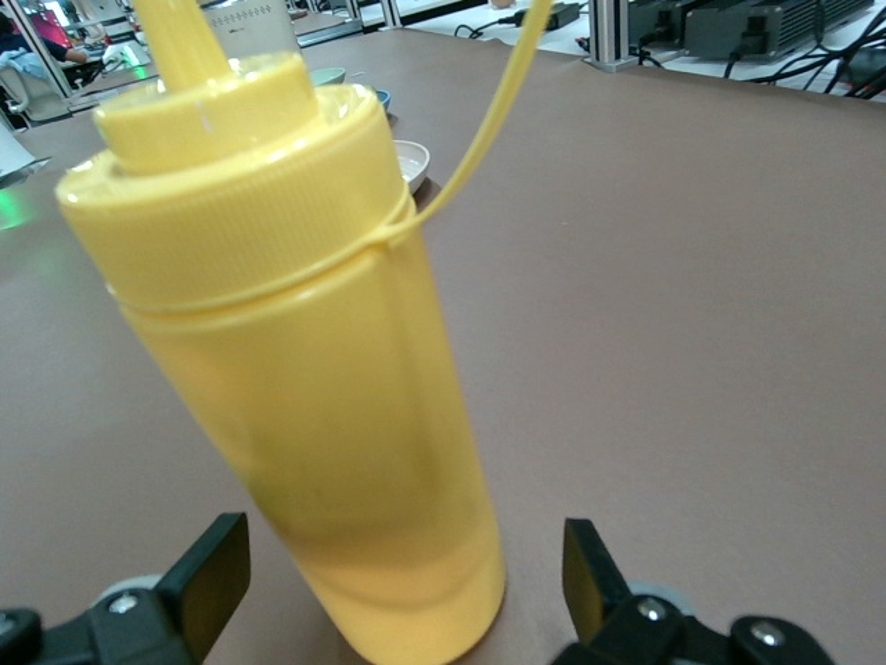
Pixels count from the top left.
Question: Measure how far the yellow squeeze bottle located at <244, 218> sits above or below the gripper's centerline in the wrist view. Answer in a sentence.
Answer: According to the wrist camera, the yellow squeeze bottle located at <244, 218> sits relative to the claw's center line at 8.6 cm up.

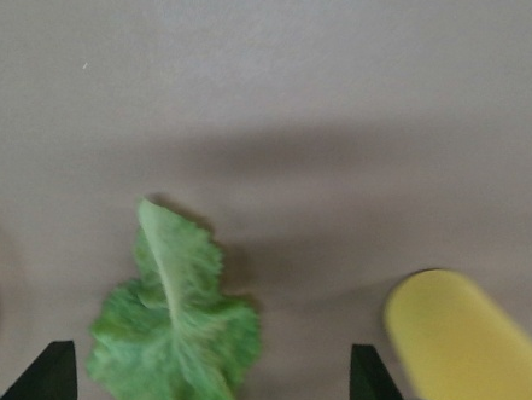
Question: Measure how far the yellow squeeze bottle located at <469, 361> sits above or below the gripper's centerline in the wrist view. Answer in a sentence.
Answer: According to the wrist camera, the yellow squeeze bottle located at <469, 361> sits relative to the claw's center line at 3.0 cm down.

